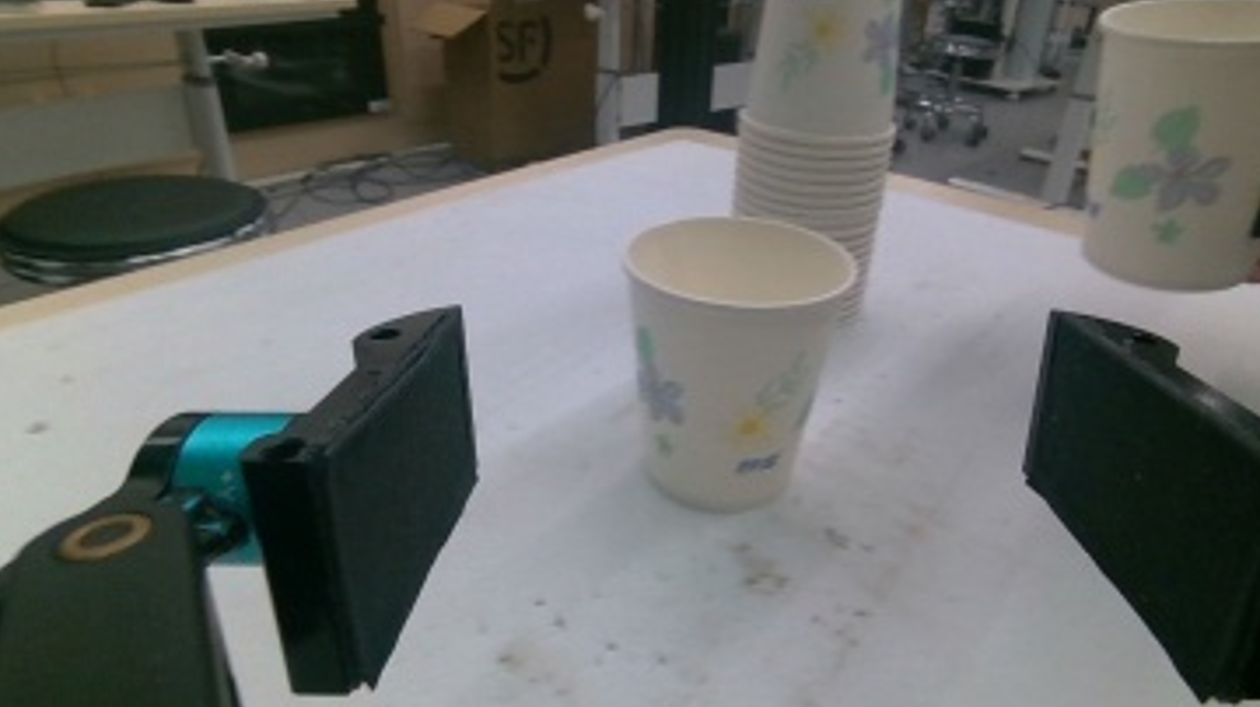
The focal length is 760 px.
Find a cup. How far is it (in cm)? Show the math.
Pixel: (740, 281)
Opposite edges: (742, 218), (742, 509)
Apparent size = 509 - 218 = 291 px
Real size ≈ 10.0 cm
Depth = focal length · real size / apparent size = 760 · 10.0 / 291 = 26.1 cm
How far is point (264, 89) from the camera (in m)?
2.455
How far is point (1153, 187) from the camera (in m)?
0.238
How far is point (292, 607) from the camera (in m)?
0.070
